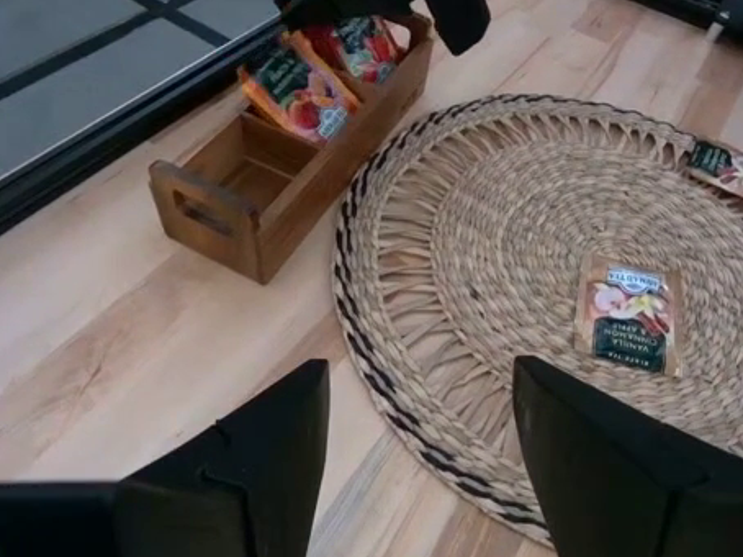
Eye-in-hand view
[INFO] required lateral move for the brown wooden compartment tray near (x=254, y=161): Left
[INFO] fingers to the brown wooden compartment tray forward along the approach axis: 285 millimeters
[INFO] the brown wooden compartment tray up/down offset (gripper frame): 14 millimeters up
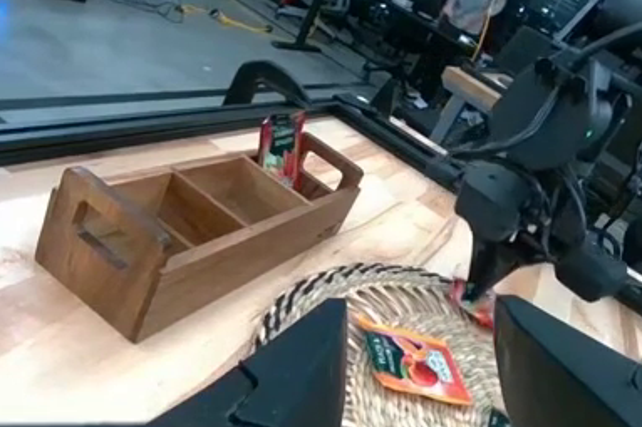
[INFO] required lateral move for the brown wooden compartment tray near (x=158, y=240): Left
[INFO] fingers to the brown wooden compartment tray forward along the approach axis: 143 millimeters
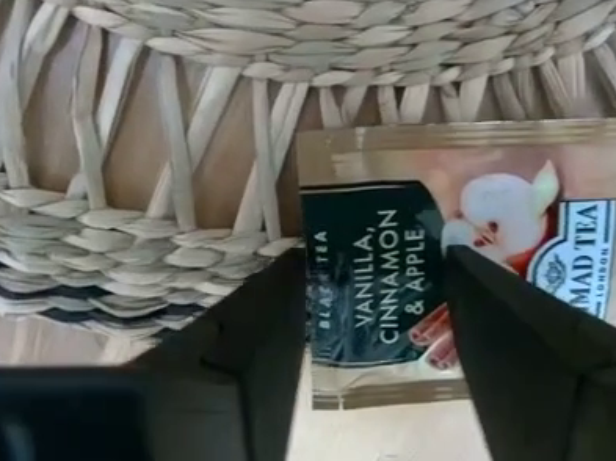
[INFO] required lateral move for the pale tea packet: Right
